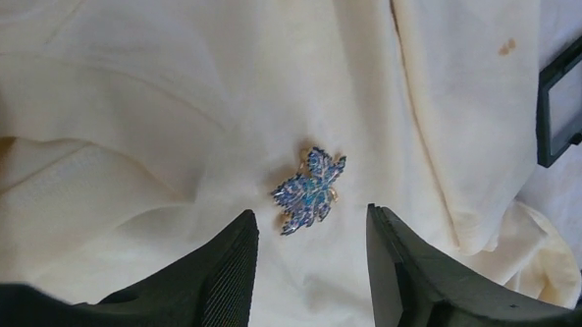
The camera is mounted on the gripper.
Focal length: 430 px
(1) In the direction the gripper is pointing, how far off is the garment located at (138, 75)?
Solution: Roughly 1.4 centimeters
(2) How far does the hand have to reach forward to get level with the brooch?
Solution: Roughly 2.8 centimeters
(3) Would you say the garment is left or right of the gripper?
Solution: Left
